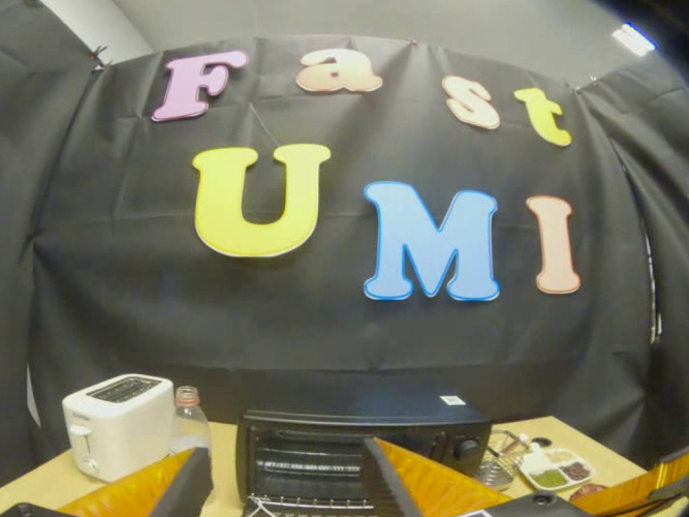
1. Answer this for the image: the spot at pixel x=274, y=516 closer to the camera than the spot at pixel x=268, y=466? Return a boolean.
true
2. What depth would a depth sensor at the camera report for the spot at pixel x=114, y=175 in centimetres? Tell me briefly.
Somewhere near 74.5 centimetres.
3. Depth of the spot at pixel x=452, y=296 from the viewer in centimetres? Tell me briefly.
Depth: 78.6 centimetres.
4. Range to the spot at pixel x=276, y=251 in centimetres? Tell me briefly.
The spot at pixel x=276, y=251 sits about 74.9 centimetres away.
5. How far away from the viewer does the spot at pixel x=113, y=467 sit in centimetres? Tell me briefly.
That's 31.8 centimetres.
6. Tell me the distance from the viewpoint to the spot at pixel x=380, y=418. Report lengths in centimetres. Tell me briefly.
About 38.5 centimetres.
